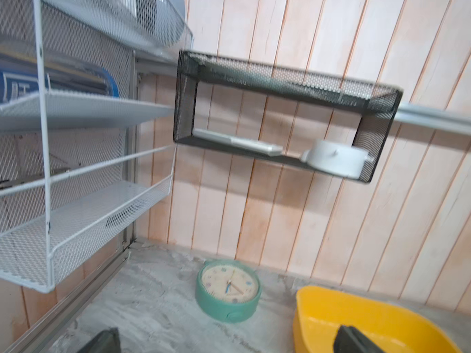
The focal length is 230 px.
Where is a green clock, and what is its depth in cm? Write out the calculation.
Pixel: (227, 294)
Edges: (196, 287), (260, 294)
Size in pixels = sqrt((260 - 196)^2 + (294 - 287)^2) = 64 px
Real size: about 11.3 cm
Depth = focal length * real size / size in pixels = 230 * 11.3 / 64 = 40.6 cm
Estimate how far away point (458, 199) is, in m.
0.51
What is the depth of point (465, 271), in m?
0.54
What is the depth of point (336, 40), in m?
0.44
